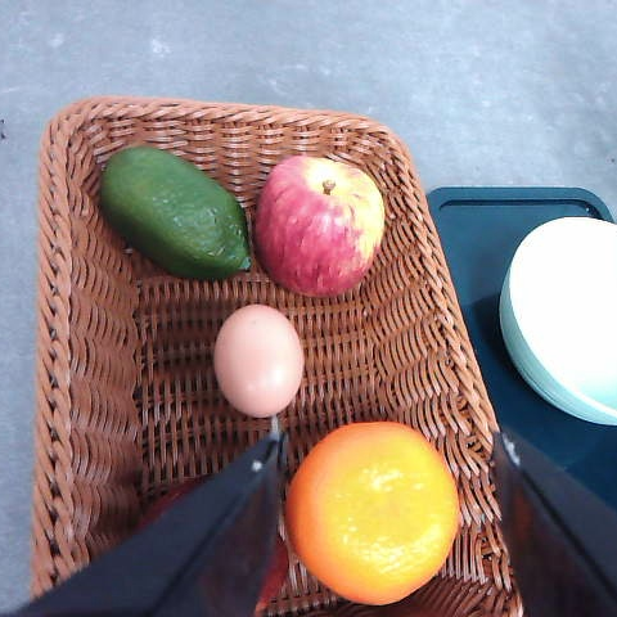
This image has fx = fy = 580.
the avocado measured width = 5.2 centimeters
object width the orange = 7.3 centimeters
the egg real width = 4.3 centimeters
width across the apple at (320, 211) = 6.7 centimeters
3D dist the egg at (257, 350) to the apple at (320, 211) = 7.6 centimeters
